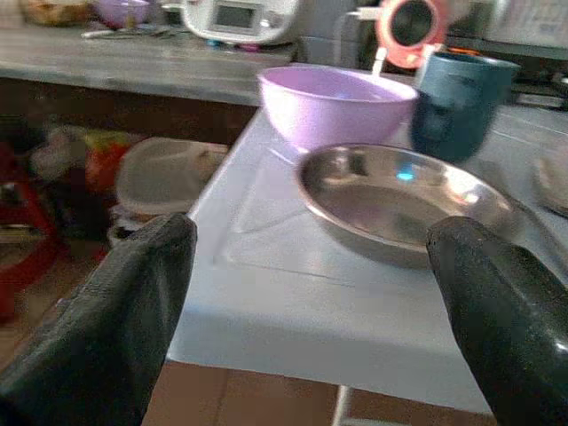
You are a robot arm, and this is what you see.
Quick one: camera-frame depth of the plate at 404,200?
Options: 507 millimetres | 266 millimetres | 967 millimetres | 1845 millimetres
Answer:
266 millimetres
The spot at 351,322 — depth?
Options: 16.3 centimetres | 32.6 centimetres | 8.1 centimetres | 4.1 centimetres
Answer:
16.3 centimetres
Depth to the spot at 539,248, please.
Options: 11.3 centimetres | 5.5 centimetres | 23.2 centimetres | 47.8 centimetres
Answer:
23.2 centimetres
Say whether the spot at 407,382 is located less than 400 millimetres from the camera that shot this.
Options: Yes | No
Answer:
Yes
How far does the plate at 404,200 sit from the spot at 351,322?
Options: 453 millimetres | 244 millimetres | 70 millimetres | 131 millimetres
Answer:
131 millimetres
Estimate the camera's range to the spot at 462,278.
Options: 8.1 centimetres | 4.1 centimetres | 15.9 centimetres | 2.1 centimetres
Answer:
8.1 centimetres
